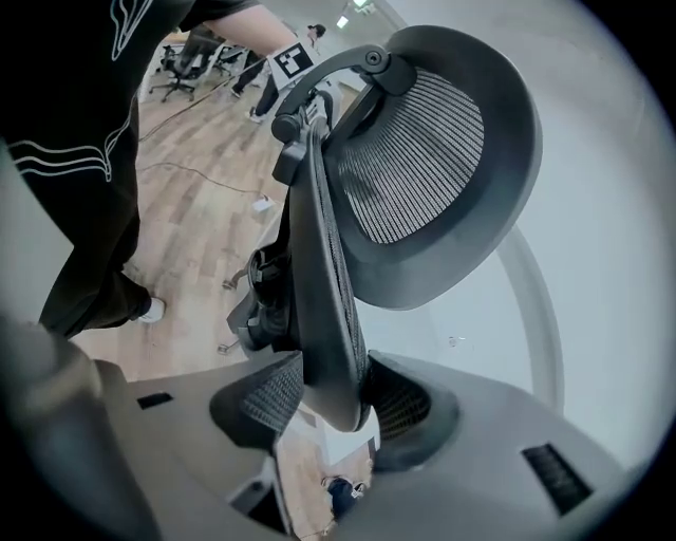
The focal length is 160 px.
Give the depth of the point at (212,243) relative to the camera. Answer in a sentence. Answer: The camera sees the point at (212,243) at a depth of 35.2in.
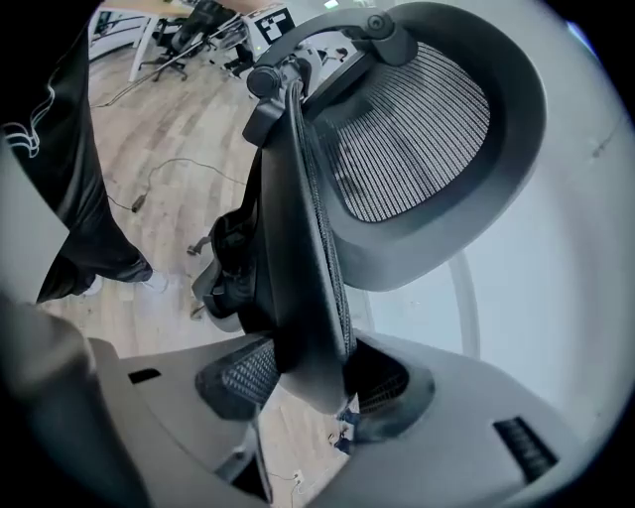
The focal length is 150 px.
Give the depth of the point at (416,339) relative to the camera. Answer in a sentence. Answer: The camera sees the point at (416,339) at a depth of 48.4in.
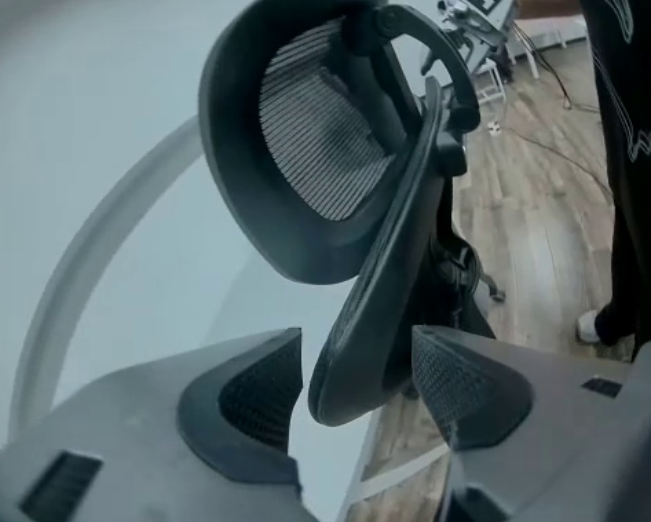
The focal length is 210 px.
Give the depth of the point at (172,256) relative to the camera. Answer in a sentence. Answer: The camera sees the point at (172,256) at a depth of 34.5in.
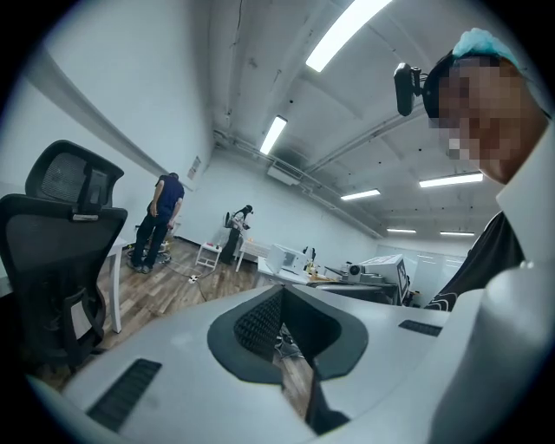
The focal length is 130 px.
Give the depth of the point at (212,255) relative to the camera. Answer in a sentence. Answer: The camera sees the point at (212,255) at a depth of 120.1in.
